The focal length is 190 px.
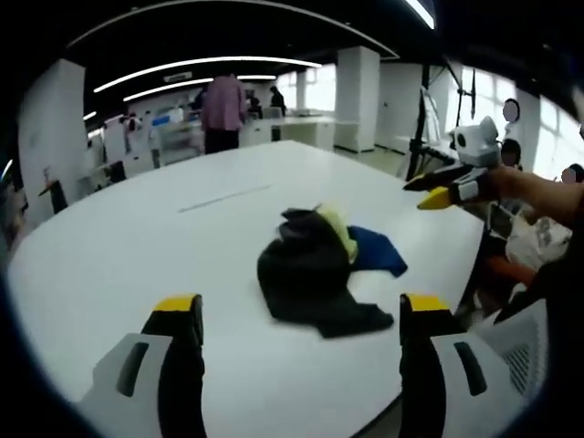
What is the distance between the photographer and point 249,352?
7.15 inches

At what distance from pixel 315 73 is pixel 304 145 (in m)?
5.203

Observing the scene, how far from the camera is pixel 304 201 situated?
0.503 meters

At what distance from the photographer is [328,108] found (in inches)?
185.78

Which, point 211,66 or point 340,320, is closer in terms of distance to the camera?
point 340,320

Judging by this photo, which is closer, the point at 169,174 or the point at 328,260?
the point at 328,260

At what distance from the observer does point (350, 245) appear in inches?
11.43

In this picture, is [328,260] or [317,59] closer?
[328,260]

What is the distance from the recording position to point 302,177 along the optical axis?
64.7 centimetres

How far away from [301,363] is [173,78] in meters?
6.587

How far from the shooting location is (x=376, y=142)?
15.298 feet

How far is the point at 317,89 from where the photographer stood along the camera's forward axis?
4.776 meters

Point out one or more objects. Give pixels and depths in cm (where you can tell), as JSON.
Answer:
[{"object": "crumpled garment", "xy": [310, 275], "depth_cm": 24.6}, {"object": "white table", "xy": [137, 246], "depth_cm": 32.1}, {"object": "tripod stand", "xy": [421, 131], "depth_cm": 69.0}, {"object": "pink shirt", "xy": [224, 105]}]

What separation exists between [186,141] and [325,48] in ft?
13.749

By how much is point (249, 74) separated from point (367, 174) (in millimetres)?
6448

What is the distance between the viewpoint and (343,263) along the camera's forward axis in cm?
25.7

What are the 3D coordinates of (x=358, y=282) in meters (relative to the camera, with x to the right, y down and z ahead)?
(0.090, 0.105, 0.279)

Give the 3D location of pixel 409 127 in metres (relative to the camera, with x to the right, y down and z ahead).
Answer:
(2.622, -2.106, 3.785)
